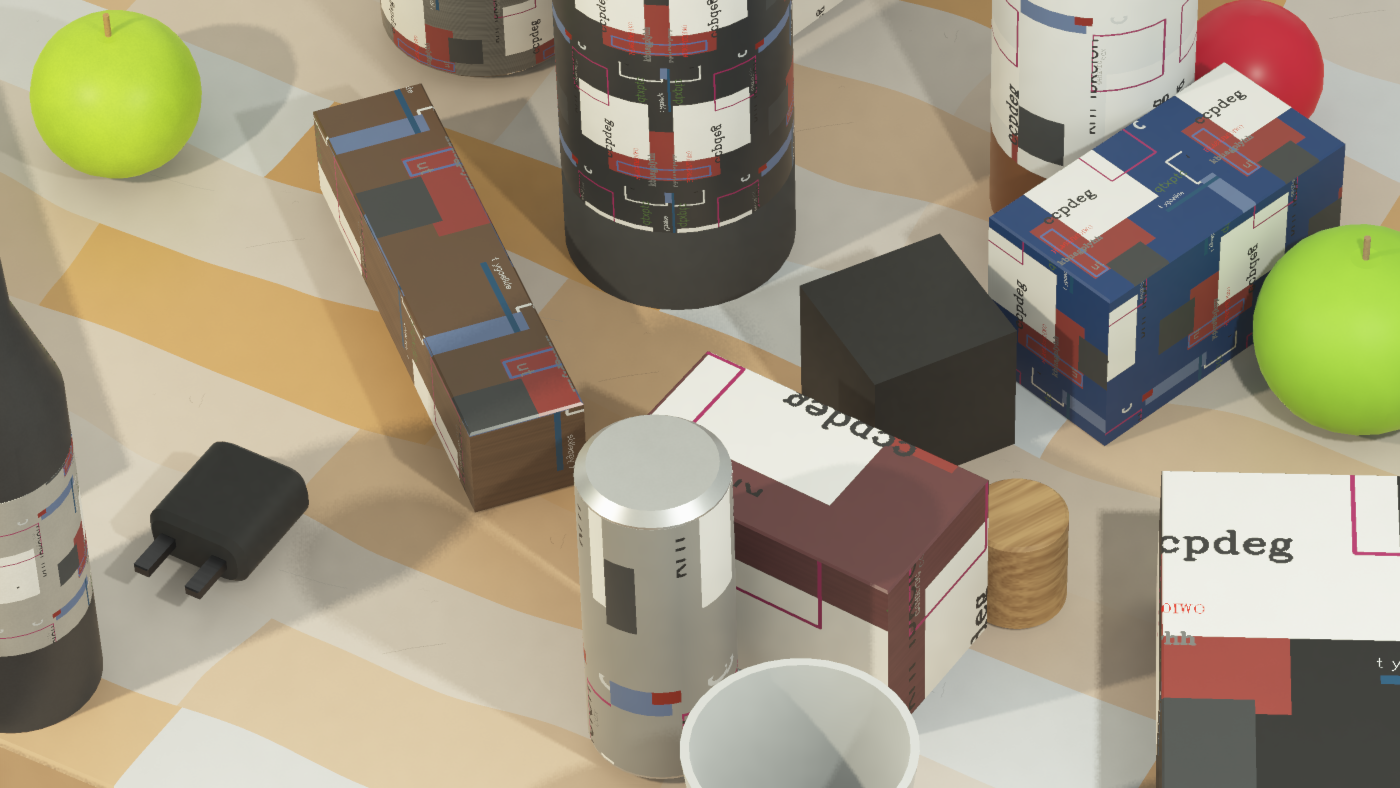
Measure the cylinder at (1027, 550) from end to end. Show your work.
Actual size ~ 5.2 cm
Edge pixels: (1026, 627), (1029, 480)
Apparent size = sqrt((1029 - 1026)**2 + (627 - 480)**2) = 147 px
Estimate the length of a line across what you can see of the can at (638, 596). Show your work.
Actual size ~ 5.2 cm
Edge pixels: (581, 598), (735, 594)
Apparent size = sqrt((735 - 581)**2 + (598 - 594)**2) = 154 px
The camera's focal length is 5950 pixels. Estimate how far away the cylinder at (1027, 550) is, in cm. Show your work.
Distance = focal length * actual size / apparent size = 5950 * 5.2 / 147 = 210.5 cm
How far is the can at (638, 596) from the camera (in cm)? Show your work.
Distance = focal length * actual size / apparent size = 5950 * 5.2 / 154 = 200.9 cm
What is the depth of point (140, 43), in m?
2.255
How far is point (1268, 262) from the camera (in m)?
2.184
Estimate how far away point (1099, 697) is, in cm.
208.7
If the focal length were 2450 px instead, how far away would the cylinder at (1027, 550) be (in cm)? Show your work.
Distance = focal length * actual size / apparent size = 2450 * 5.2 / 147 = 86.7 cm
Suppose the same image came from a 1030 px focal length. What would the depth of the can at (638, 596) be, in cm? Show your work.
Distance = focal length * actual size / apparent size = 1030 * 5.2 / 154 = 34.8 cm
